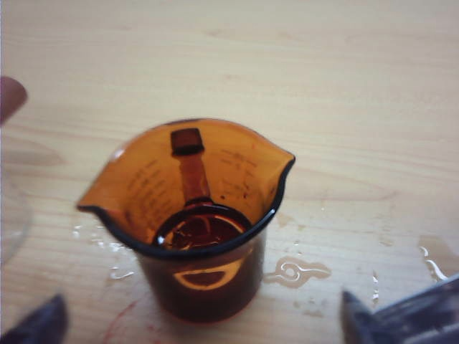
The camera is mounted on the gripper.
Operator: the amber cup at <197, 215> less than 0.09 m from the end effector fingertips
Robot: yes
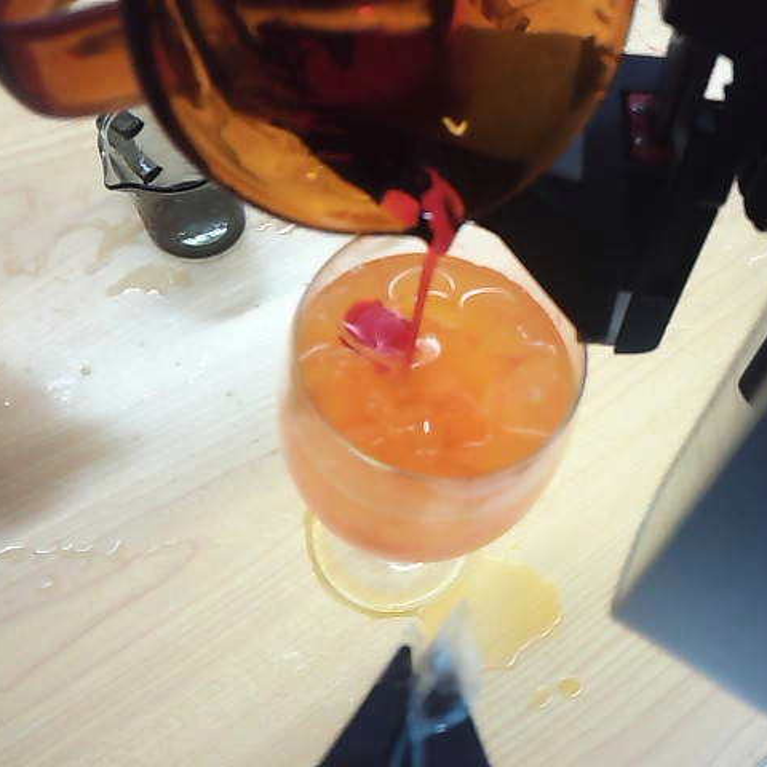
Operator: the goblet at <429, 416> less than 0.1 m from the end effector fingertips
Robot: yes
